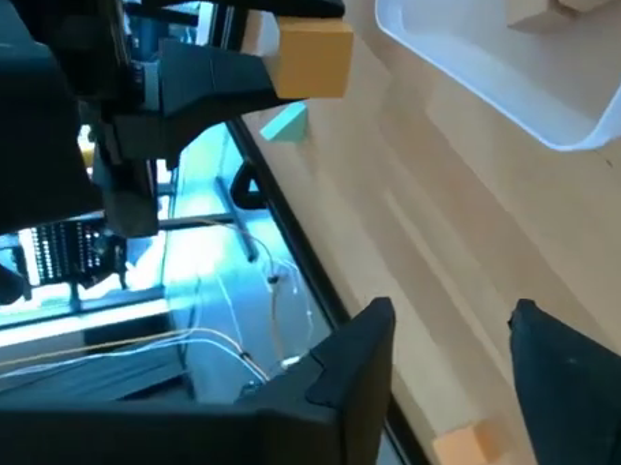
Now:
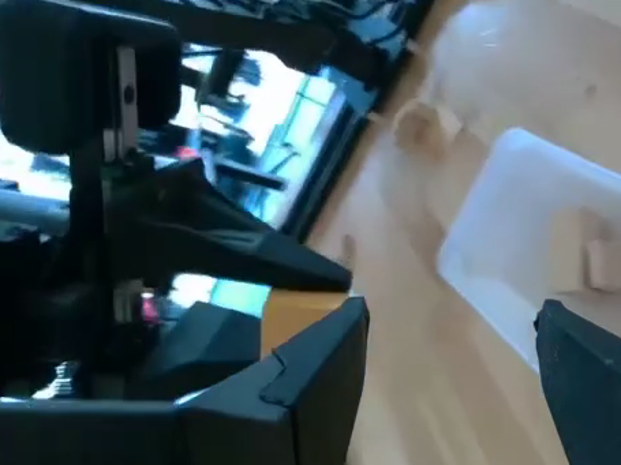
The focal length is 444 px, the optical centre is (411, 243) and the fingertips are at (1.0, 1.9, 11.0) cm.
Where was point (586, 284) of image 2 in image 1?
[552, 0]
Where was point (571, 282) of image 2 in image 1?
[534, 4]
